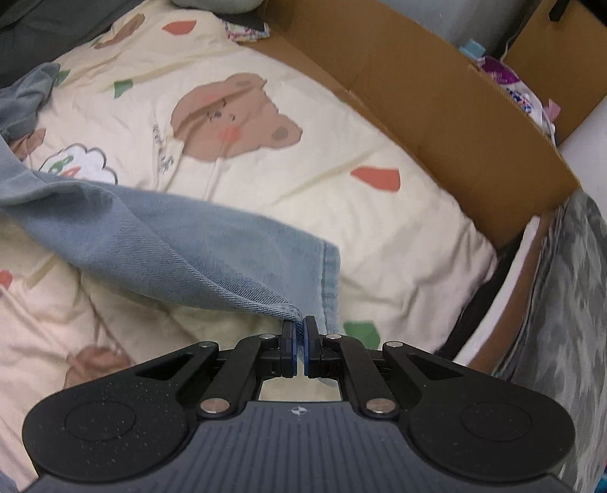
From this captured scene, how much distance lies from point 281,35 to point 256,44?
112mm

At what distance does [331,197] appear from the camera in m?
0.342

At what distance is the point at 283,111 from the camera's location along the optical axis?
0.393 meters

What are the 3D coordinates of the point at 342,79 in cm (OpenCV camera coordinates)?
(8.8, -38.3, 50.6)

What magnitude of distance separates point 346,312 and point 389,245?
0.344ft

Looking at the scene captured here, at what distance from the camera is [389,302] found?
29.7 centimetres

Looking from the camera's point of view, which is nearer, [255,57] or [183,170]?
[183,170]

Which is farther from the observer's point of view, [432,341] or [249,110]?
[249,110]

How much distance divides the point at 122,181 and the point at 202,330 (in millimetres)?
211

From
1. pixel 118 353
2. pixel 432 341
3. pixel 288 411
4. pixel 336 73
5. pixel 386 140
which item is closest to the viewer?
pixel 288 411

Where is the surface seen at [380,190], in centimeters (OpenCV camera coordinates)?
(10.9, -9.5, 36.6)

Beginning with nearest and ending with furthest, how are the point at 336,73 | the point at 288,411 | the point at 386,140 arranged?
the point at 288,411, the point at 386,140, the point at 336,73

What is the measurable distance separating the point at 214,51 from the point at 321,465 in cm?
63.0

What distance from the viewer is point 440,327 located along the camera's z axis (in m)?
0.294

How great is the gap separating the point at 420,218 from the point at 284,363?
33.1 centimetres

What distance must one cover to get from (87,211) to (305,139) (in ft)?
0.986

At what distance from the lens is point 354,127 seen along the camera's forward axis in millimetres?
416

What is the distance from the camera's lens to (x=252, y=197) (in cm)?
31.7

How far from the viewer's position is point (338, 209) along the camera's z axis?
0.337 metres

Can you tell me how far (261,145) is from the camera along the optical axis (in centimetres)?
35.5

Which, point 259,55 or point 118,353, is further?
point 259,55

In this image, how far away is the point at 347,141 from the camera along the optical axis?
1.299 feet

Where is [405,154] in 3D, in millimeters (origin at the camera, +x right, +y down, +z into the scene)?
(172, -174, 418)
